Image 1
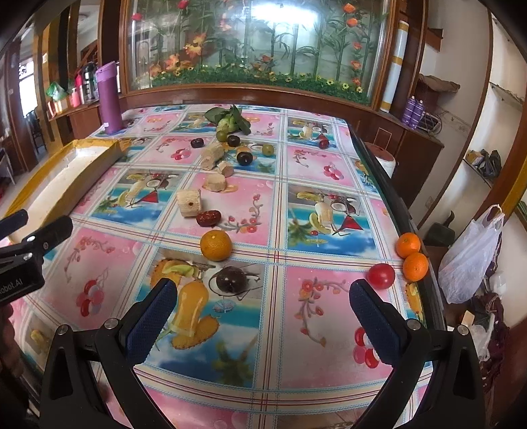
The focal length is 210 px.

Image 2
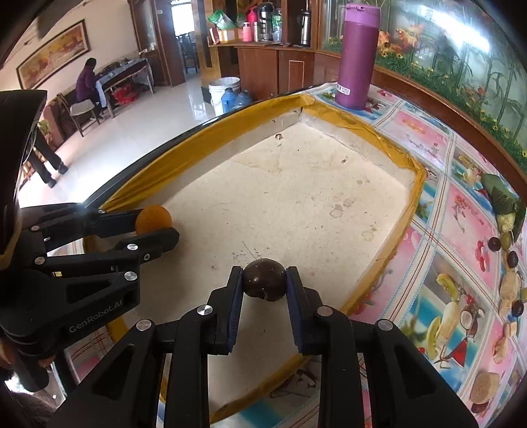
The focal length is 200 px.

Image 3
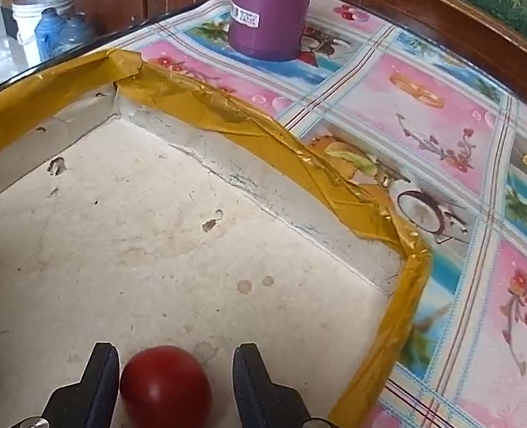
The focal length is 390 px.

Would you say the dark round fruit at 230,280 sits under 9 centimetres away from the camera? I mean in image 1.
No.
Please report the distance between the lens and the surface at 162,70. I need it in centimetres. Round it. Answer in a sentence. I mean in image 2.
I'd estimate 250 centimetres.
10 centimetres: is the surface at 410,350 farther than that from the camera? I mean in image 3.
Yes.
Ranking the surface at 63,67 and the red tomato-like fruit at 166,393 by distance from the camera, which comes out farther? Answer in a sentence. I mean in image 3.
It would be the surface at 63,67.
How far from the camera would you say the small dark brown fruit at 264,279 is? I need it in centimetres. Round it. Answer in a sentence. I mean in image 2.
It's 11 centimetres away.
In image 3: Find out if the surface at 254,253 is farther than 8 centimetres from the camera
Yes.
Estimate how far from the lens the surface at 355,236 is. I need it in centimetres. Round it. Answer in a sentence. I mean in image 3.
I'd say 17 centimetres.
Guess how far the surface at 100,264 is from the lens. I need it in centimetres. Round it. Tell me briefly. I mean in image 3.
15 centimetres from the camera.
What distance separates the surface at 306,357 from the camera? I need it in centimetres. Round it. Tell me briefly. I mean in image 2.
Looks like 9 centimetres.
